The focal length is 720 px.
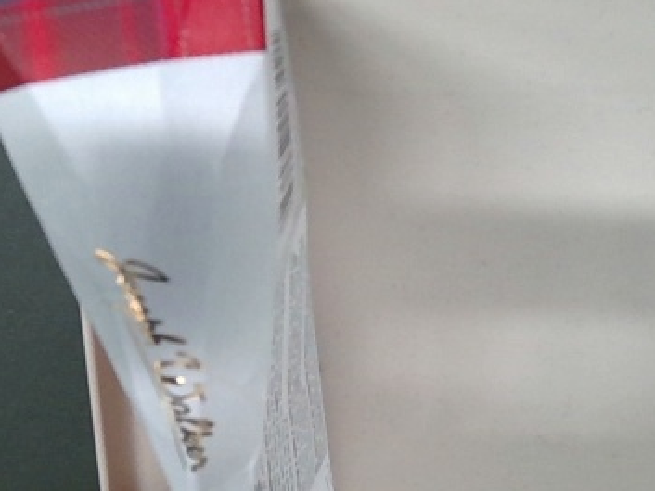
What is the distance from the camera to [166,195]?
0.342 ft

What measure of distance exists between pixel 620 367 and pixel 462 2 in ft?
0.395

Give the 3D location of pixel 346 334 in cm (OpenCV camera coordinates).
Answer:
(0.6, 2.8, 22.2)

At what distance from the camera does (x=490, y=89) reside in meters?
0.214

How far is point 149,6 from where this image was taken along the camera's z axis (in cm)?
10.1

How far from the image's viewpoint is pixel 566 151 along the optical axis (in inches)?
8.54

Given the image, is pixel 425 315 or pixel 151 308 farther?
pixel 425 315

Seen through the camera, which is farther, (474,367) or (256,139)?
(474,367)

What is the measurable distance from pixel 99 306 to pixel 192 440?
0.083 feet

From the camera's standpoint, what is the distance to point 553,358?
225mm

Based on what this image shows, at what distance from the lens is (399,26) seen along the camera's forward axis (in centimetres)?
21.0

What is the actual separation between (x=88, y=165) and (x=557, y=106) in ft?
0.504

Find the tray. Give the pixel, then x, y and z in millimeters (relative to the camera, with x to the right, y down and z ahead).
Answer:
(583,308), at (78, 20, 223)

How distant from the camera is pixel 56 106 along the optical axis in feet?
0.332

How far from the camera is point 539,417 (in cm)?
22.8

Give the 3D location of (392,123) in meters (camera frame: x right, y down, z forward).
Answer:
(0.019, -0.035, 0.214)

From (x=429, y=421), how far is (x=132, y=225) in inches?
5.87
